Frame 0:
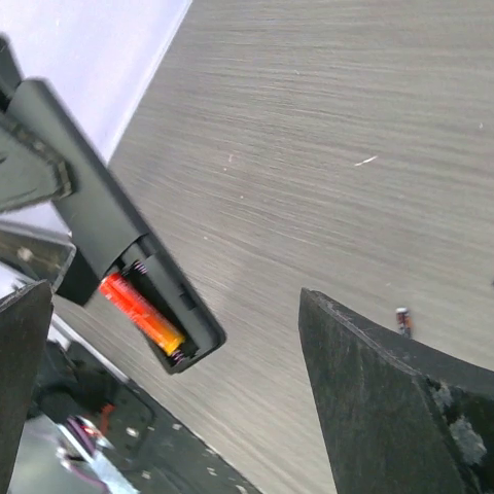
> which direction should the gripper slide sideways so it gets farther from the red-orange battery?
Right.
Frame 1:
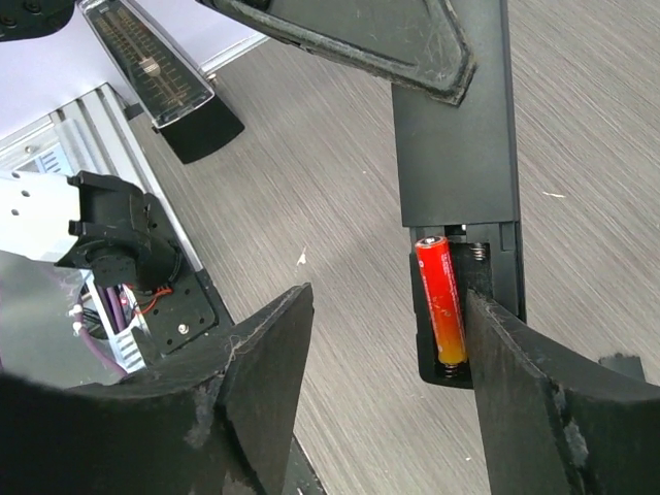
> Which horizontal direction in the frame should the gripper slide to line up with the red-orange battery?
Right.
